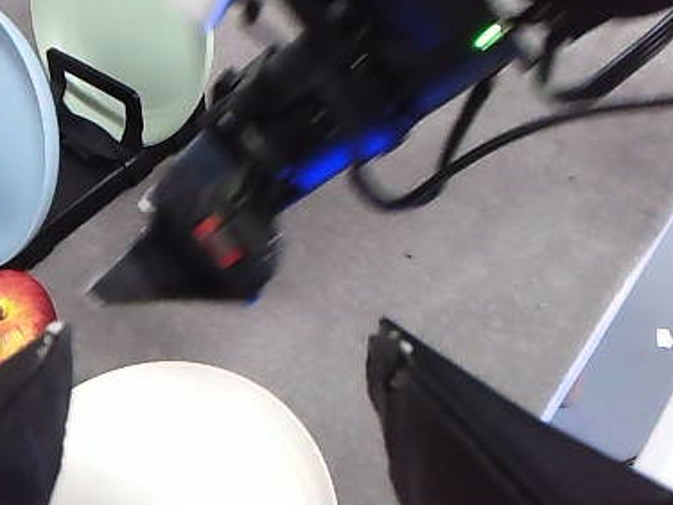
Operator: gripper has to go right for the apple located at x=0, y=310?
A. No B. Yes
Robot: A
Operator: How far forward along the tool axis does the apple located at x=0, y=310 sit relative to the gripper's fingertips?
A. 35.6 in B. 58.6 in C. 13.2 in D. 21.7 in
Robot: C
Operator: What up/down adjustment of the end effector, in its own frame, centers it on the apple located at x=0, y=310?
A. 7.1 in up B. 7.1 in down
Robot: B
